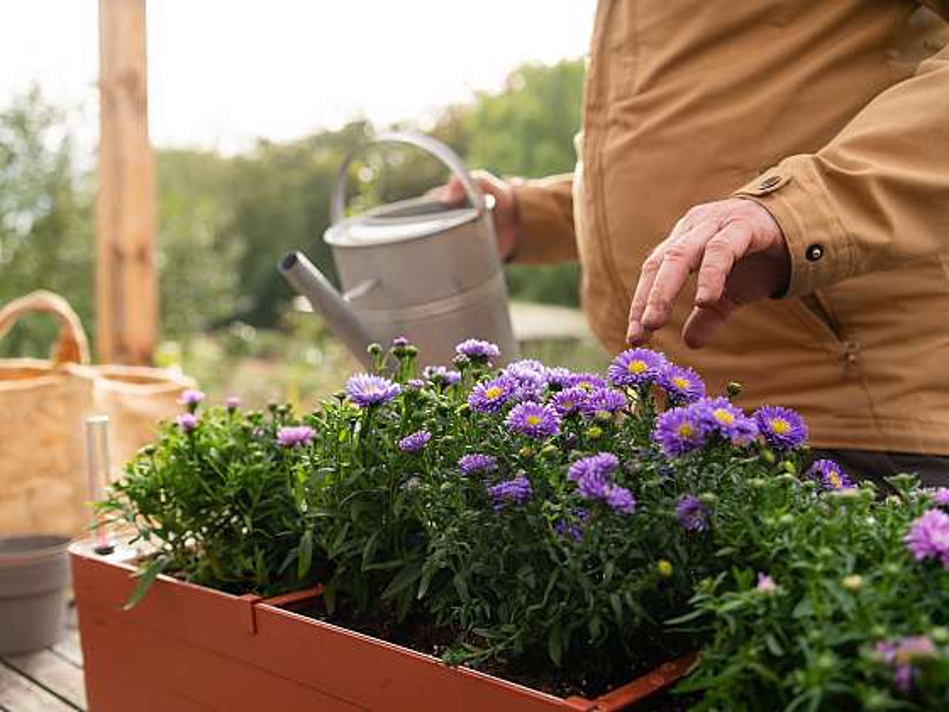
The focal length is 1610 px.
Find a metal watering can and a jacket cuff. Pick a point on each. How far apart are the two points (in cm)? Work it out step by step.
Metal watering can: pixel (410, 270), depth ≈ 218.6 cm
Jacket cuff: pixel (804, 224), depth ≈ 162.3 cm
Gap across the image ≈ 41.9 cm
Depth gap = 218.6 − 162.3 = 56.3 cm
Distance = √(gap across the image² + depth gap²) = √(41.9² + 56.3²) = 70.2 cm
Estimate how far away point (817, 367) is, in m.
1.887
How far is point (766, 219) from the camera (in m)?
1.617
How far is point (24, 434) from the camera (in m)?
2.835
